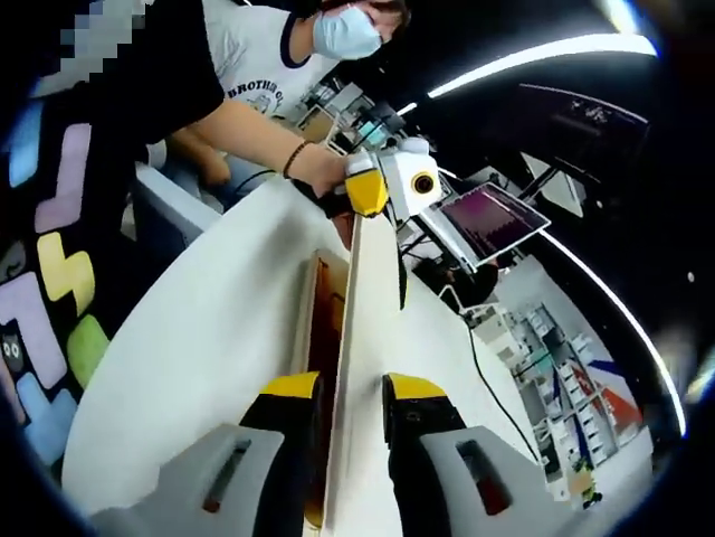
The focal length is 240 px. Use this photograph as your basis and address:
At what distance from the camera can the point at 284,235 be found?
252mm

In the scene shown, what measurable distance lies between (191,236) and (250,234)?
0.126 meters

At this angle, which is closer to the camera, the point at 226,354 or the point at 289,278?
the point at 226,354

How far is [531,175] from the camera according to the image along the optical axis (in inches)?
107.28

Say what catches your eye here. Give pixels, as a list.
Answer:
- white cutlery case [360, 336]

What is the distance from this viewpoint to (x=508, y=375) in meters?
0.793

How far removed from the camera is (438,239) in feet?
1.581

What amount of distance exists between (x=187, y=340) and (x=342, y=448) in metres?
0.101

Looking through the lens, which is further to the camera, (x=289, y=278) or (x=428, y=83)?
(x=428, y=83)

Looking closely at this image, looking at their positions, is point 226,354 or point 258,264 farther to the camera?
point 258,264

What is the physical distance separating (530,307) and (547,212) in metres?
2.169

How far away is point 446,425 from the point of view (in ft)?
0.204

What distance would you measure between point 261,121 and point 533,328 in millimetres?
5470

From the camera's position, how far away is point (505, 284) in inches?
187.92

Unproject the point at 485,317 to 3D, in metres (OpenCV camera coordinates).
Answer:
(1.932, 0.707, 3.046)

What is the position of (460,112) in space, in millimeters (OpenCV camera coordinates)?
(1904, -2805, 3218)

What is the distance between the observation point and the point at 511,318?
429.6cm

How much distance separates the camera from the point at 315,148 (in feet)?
0.918
